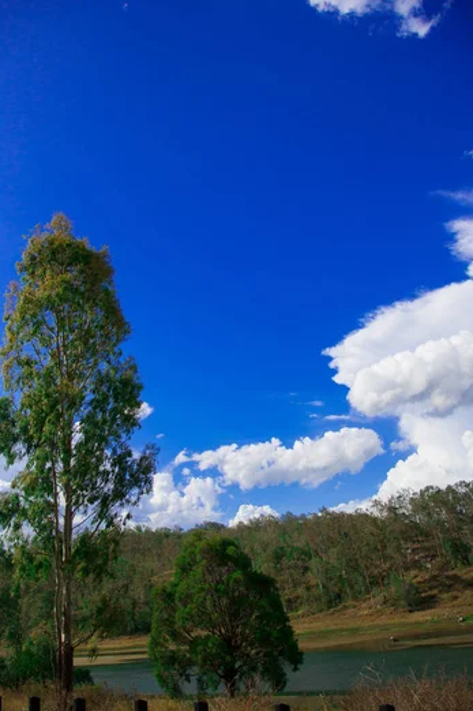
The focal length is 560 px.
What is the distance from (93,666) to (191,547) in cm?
5715

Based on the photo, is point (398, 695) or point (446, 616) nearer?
point (398, 695)

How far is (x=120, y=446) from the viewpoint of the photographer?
17.9 m

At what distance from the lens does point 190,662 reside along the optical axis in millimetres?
21645

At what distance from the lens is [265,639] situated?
20928 millimetres

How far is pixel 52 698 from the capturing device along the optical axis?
1338 cm

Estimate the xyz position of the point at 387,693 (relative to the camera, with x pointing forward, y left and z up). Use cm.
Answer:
(868, -227, -508)

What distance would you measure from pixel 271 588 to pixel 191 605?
3394mm

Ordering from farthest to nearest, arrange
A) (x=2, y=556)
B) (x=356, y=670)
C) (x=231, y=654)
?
(x=356, y=670) > (x=2, y=556) > (x=231, y=654)

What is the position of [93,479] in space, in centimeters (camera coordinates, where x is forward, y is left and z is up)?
(1713, 434, -375)

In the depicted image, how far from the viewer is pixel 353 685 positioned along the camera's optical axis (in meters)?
10.4

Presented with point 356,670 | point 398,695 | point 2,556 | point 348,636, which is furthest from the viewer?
point 348,636

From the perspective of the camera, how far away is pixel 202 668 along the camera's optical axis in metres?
21.1

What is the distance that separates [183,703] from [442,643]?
4581cm

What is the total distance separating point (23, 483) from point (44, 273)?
6.58 metres

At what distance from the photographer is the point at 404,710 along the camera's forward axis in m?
8.08

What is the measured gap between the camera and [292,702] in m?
18.2

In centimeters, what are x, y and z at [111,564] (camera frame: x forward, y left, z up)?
(1994, 441, -732)

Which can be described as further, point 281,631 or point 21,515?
point 281,631

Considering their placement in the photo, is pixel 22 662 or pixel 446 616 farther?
pixel 446 616

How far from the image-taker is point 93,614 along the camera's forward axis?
54.9 ft

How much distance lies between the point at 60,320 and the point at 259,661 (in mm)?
14228

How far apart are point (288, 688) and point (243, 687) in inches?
596
